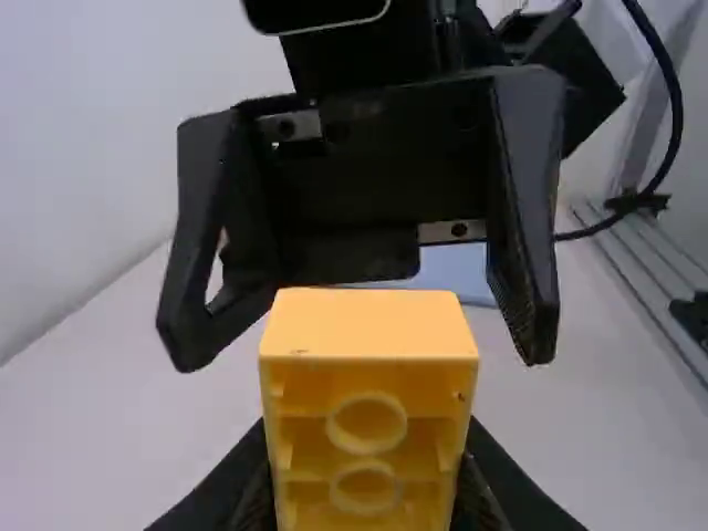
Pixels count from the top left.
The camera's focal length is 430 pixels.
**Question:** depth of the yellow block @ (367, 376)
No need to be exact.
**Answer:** roughly 7 cm

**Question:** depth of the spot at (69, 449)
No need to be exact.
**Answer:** roughly 34 cm

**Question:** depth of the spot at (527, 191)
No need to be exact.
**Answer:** roughly 10 cm

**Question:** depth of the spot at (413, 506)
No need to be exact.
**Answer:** roughly 8 cm

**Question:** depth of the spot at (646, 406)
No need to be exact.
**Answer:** roughly 41 cm

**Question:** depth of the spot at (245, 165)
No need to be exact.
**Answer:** roughly 14 cm

